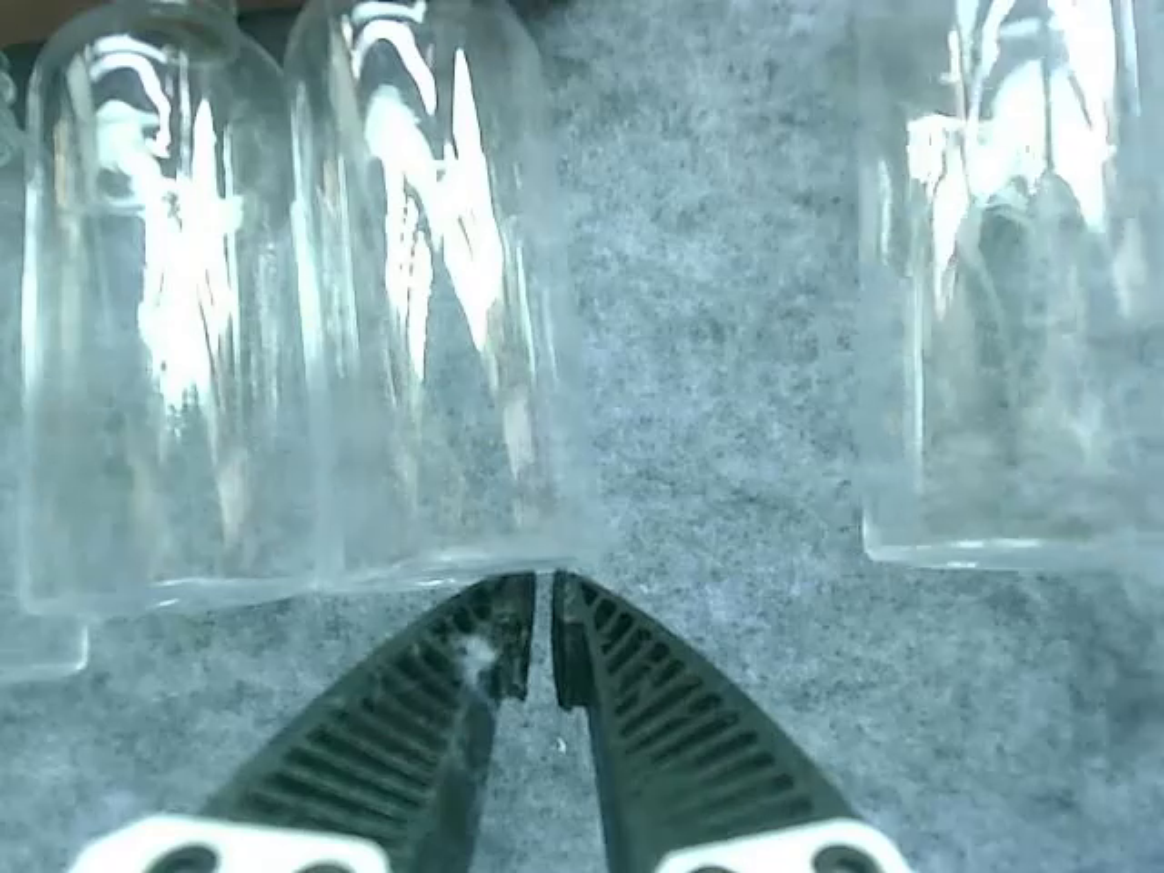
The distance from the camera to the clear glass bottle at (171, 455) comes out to 147 mm.
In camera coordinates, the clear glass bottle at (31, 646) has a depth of 143 mm.
